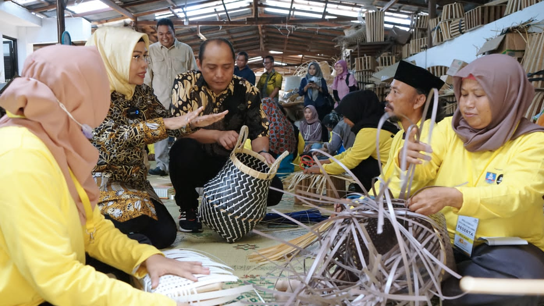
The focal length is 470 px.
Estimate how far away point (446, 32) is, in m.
6.016
